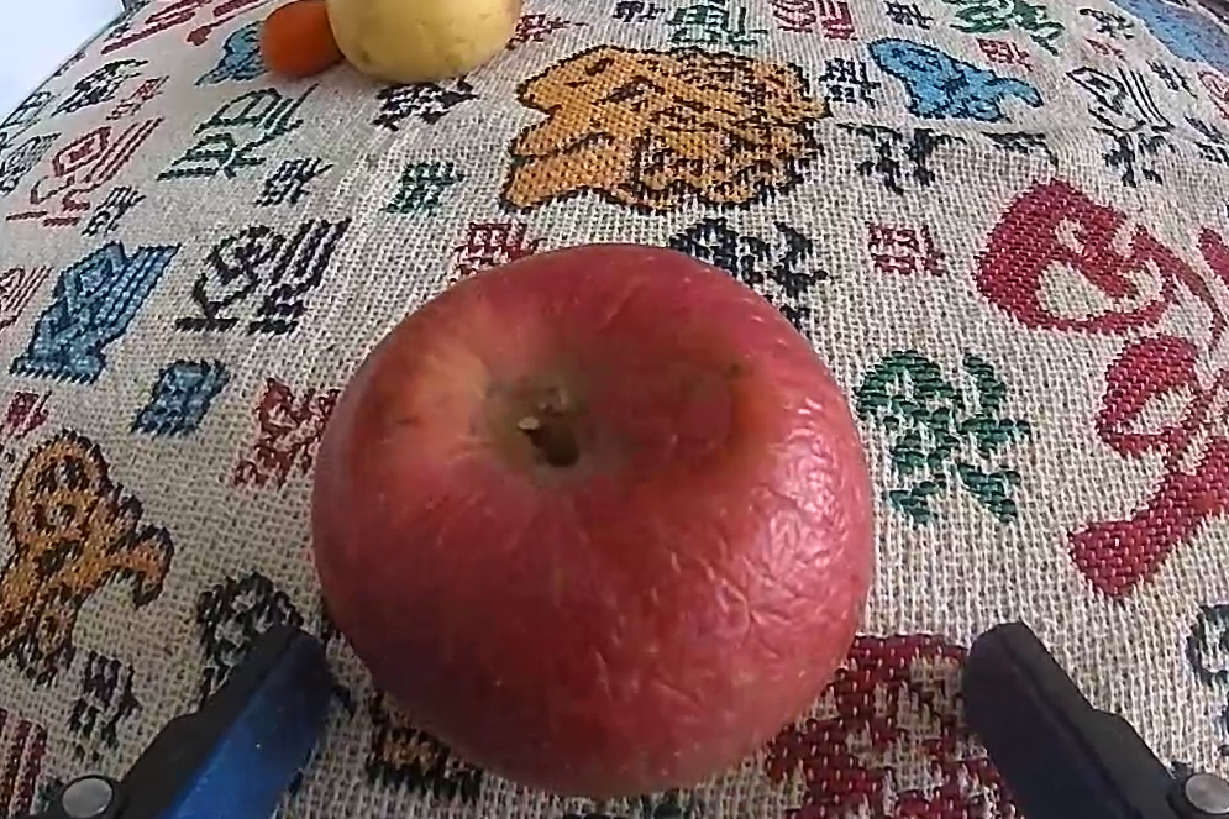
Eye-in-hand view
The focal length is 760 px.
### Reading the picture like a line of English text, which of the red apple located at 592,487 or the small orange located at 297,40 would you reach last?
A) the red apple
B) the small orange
A

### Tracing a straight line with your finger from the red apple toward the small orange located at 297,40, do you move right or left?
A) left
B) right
A

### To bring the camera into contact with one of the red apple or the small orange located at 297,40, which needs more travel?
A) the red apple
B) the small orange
B

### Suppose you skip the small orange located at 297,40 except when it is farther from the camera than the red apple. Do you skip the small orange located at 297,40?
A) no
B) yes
A

